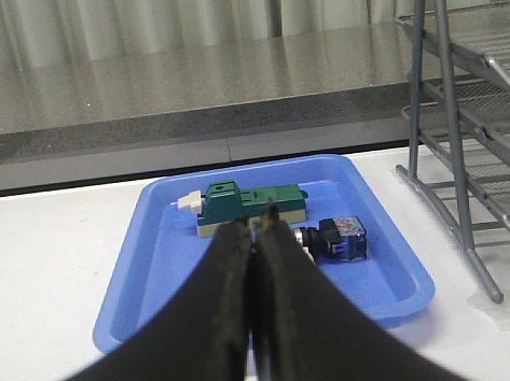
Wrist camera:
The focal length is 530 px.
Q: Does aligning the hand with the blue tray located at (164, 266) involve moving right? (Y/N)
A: N
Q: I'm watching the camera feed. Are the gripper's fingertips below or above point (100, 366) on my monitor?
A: above
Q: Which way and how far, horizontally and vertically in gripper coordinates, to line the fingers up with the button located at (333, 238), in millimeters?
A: 80 mm to the right; 184 mm down
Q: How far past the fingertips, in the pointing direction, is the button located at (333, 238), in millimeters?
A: 321 mm
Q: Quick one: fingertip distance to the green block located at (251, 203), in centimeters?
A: 44.5 cm
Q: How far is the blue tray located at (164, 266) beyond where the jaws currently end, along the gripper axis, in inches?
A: 13.7 in
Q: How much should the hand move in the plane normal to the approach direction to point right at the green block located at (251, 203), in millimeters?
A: 7 mm to the right; 191 mm down
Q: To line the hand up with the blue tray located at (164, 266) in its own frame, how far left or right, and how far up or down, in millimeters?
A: 79 mm to the left; 230 mm down
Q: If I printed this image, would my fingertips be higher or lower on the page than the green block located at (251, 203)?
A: lower
